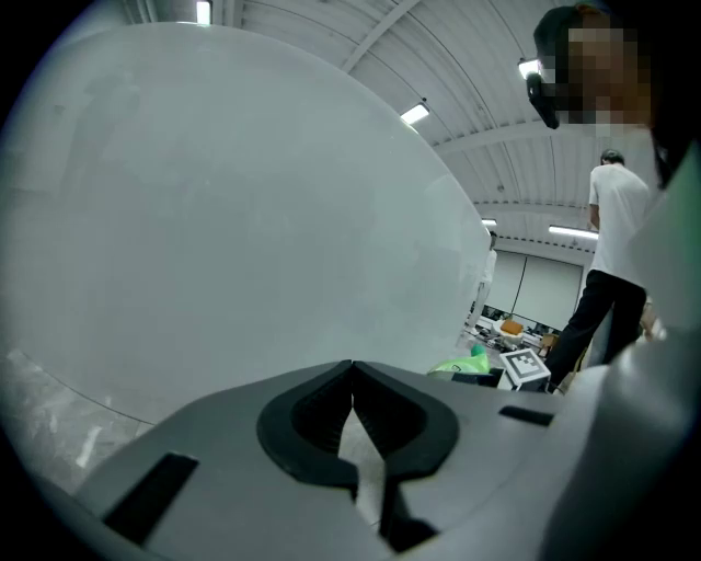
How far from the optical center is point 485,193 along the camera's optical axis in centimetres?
280.2

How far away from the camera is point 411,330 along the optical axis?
1.008 feet

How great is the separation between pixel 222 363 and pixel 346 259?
0.197 meters

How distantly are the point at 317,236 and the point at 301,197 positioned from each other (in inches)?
1.73

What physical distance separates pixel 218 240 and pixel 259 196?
0.057 m

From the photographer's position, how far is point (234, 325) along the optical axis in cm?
15.6

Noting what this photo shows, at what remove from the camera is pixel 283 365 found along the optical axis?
0.194m

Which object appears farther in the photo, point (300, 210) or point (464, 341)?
point (464, 341)

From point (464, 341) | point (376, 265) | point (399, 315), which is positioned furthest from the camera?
point (464, 341)

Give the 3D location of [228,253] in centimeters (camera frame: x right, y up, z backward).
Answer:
(-11.7, 2.6, -13.9)

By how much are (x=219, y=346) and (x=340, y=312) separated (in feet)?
0.498

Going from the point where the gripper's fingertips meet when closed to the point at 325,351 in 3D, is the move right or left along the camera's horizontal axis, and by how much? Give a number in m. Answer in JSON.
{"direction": "left", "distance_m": 0.041}

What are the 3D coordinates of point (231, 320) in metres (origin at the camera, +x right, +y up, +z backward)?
(-0.126, -0.043, -0.153)

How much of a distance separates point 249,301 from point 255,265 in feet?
0.129

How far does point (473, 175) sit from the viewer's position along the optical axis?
8.293ft

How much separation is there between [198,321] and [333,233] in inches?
6.96

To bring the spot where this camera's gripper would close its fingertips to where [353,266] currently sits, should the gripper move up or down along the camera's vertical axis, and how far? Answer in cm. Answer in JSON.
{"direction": "up", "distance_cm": 7.1}

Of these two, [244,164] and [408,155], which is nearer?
[244,164]

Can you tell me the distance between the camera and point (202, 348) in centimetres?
14.1

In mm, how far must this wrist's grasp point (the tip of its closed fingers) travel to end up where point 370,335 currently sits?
152

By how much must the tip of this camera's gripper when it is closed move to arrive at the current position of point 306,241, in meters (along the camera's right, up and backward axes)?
(-0.054, 0.096, -0.063)

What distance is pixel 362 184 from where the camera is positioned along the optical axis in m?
0.186

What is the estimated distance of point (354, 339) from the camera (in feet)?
0.789

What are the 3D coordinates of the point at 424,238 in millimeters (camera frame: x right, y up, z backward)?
(127, 72, -262)

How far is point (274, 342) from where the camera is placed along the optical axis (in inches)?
7.17

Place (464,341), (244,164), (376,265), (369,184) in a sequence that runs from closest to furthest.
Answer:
(244,164), (369,184), (376,265), (464,341)

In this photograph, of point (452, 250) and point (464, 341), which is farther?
point (464, 341)
